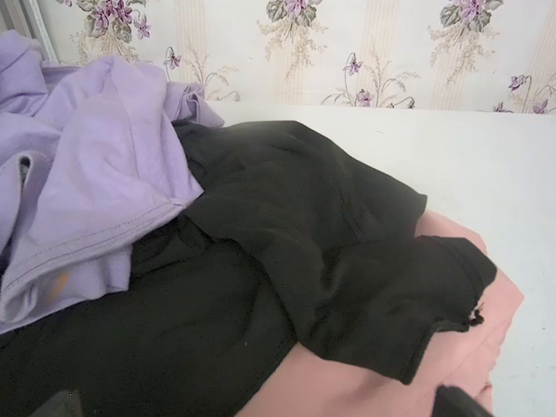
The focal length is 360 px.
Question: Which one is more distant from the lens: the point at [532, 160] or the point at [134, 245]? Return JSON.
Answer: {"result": "point at [532, 160]"}

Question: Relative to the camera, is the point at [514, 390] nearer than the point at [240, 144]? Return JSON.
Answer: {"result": true}

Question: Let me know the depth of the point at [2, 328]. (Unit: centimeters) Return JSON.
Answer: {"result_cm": 18.7}

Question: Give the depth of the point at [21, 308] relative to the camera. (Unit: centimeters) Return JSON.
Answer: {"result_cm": 17.2}

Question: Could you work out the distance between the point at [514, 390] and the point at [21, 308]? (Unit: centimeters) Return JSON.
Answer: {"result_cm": 27.6}

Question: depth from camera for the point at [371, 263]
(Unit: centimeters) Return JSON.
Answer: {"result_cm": 19.9}

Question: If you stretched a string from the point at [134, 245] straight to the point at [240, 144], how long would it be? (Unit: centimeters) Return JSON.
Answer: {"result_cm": 10.9}

